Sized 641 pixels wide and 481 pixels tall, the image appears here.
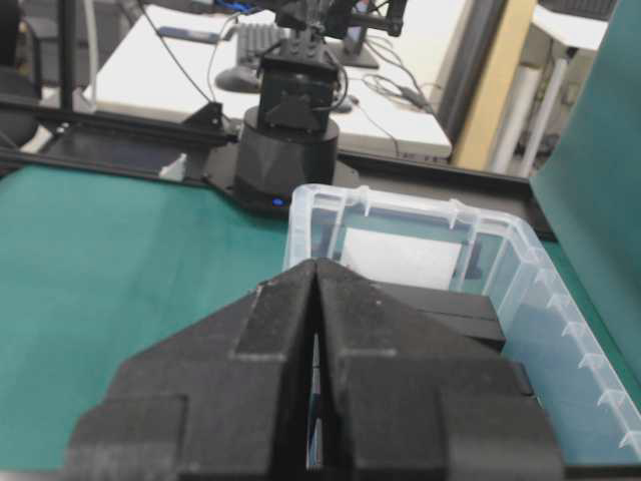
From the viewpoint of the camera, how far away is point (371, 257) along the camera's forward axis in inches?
20.43

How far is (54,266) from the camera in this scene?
0.532 m

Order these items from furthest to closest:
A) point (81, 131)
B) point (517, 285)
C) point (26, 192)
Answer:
point (81, 131)
point (26, 192)
point (517, 285)

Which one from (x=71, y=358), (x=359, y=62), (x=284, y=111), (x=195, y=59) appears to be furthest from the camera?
(x=359, y=62)

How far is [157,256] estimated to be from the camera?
58.6 centimetres

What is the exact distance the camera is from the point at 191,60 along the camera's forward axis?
115.2 cm

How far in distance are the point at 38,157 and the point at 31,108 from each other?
0.153 m

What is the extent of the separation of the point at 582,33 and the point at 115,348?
6.827 ft

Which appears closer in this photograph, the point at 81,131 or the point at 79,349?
the point at 79,349

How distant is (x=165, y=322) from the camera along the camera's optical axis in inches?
20.09

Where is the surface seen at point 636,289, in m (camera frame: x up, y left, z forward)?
(-0.038, -0.317, 0.643)

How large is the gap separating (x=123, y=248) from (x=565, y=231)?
53.8 cm

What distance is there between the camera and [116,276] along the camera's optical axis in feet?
1.781

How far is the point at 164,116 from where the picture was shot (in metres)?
0.960

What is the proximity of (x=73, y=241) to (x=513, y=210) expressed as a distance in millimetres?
585

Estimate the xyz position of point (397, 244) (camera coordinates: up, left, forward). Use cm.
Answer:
(0.5, -6.4, 51.4)

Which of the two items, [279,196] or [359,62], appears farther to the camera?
[359,62]

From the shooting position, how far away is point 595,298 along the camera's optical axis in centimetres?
71.6

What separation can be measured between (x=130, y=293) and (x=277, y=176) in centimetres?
22.8

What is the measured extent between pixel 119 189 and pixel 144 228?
77mm

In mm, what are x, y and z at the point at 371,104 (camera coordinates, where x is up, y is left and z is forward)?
(271, -102, 1210)

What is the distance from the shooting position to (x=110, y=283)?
1.748 feet

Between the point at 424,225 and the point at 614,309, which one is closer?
the point at 424,225
